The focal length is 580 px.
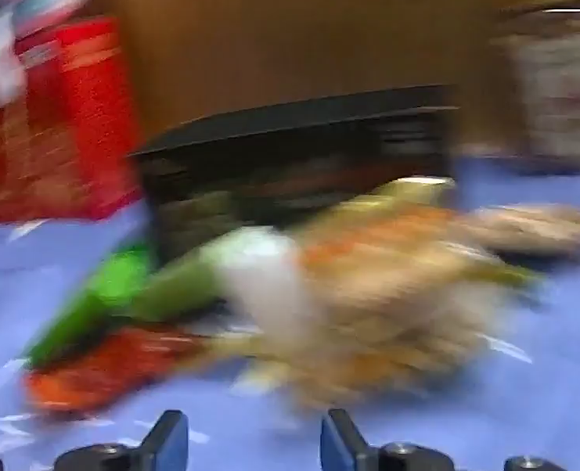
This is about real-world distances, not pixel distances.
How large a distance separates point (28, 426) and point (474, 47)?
18.39 inches

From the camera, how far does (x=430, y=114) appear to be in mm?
292

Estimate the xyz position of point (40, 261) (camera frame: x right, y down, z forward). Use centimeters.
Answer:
(-19.7, 1.9, 43.2)

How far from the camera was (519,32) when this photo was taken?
1.333 ft

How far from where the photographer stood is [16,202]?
54.8cm

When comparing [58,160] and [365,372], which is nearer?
[365,372]

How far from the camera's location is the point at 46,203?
1.770 feet

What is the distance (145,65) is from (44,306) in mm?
330

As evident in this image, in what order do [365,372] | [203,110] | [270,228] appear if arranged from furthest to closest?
[203,110] > [270,228] > [365,372]

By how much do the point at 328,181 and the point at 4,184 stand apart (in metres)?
0.384

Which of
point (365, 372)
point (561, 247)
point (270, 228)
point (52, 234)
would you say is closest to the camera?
point (365, 372)

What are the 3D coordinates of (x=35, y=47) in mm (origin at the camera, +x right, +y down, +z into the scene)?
(-229, -177, 479)

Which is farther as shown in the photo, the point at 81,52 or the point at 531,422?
the point at 81,52

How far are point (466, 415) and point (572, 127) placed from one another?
0.980 ft

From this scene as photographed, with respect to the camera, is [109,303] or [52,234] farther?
[52,234]

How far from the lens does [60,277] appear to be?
388 millimetres

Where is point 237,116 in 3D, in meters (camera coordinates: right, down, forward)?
(-0.040, -0.093, 0.448)

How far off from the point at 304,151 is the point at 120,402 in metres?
0.164

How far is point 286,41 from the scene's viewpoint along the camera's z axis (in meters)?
0.541

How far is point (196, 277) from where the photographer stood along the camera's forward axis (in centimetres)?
27.0

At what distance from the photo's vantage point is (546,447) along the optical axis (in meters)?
0.159

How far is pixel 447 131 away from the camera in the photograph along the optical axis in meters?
0.293

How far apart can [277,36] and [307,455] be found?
442 mm
